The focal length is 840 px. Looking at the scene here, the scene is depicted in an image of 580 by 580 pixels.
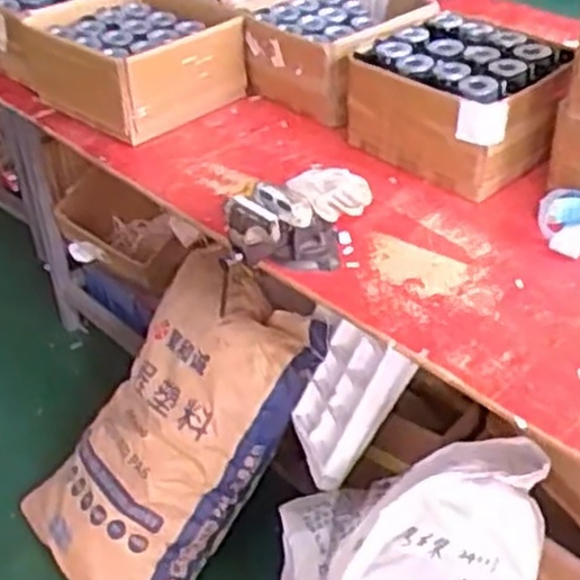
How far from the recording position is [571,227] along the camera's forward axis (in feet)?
4.27

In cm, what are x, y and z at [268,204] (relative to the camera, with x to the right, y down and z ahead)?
(-3.2, -12.4, 121.5)

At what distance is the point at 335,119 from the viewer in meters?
1.60

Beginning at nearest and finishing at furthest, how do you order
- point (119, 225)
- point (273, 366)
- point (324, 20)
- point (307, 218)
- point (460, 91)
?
point (307, 218) < point (460, 91) < point (273, 366) < point (324, 20) < point (119, 225)

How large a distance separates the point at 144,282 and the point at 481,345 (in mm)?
1069

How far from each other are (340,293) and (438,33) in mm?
588

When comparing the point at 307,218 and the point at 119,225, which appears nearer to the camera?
the point at 307,218

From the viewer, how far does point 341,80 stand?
5.003 ft

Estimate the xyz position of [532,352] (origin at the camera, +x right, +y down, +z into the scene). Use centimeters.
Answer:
(32.3, 8.3, 112.2)

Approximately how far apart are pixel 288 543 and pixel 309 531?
0.05 meters

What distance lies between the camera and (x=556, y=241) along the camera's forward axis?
1.29m

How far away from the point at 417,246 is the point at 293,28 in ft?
2.05

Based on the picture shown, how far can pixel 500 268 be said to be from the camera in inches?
50.06

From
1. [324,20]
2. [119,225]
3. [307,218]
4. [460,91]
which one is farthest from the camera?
[119,225]

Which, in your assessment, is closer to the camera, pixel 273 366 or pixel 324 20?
pixel 273 366

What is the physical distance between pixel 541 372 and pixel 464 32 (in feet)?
2.36

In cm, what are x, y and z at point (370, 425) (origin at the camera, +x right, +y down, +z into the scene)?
(13.5, 22.6, 142.0)

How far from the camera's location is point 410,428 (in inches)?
62.27

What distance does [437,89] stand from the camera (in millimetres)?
1389

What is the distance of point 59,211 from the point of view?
2.07m

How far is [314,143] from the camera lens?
1623 millimetres

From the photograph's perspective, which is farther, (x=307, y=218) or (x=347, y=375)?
(x=347, y=375)

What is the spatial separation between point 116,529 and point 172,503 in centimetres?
11.3
